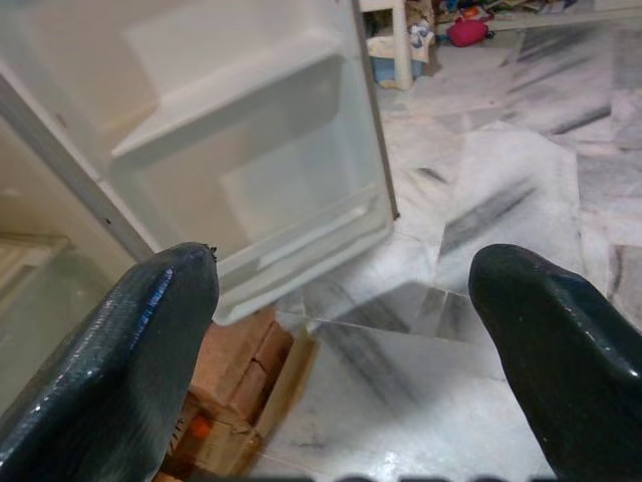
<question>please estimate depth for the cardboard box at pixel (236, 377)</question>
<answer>77 cm</answer>
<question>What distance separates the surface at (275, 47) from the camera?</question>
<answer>57 cm</answer>
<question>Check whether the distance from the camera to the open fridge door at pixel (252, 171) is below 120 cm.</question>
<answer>Yes</answer>
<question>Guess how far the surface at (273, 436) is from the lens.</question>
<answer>84 cm</answer>
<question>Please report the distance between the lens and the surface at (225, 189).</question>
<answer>64 cm</answer>
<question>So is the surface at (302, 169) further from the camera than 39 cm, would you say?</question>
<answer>Yes</answer>
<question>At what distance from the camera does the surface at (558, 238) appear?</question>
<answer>98 cm</answer>
